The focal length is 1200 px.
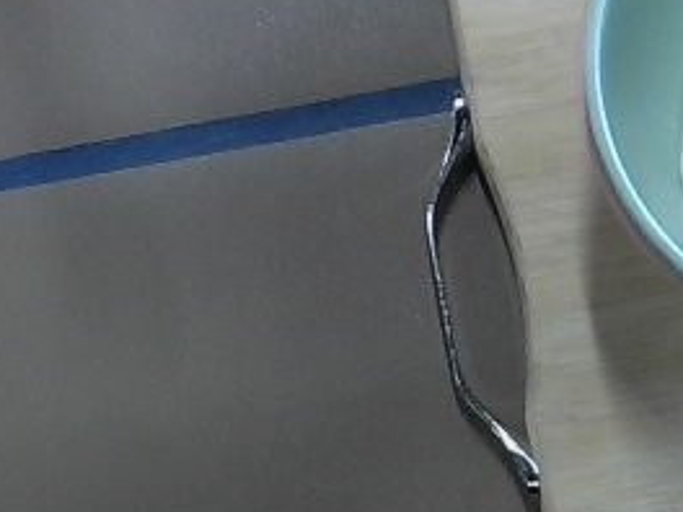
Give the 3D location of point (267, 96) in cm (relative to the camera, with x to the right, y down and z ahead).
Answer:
(-2.3, -4.8, 36.5)

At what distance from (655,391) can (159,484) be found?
14.6 cm

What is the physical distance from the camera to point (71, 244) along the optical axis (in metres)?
0.365

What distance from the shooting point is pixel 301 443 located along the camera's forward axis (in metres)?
0.353

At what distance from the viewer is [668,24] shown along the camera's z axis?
1.000ft

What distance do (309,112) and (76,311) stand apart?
94 mm

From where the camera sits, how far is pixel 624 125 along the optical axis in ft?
0.939

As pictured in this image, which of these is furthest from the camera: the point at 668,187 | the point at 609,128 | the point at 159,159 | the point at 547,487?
the point at 159,159

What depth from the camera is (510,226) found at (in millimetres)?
341

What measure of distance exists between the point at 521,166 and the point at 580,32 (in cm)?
4.2

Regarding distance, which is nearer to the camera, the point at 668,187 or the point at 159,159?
the point at 668,187

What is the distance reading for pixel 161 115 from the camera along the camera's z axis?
1.205 feet

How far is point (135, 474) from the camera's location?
14.02 inches

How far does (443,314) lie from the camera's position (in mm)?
352

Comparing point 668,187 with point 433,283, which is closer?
point 668,187

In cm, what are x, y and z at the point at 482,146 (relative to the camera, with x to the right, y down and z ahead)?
(4.0, -3.1, 34.5)

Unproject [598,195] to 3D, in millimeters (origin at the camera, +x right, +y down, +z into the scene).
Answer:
(72, -17, 339)

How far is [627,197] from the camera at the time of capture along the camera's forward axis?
0.270 metres

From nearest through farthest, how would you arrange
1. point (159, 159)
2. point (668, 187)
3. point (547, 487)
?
point (668, 187), point (547, 487), point (159, 159)

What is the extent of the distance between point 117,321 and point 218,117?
70mm

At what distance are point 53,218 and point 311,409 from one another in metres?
0.100

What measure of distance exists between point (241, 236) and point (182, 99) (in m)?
0.047
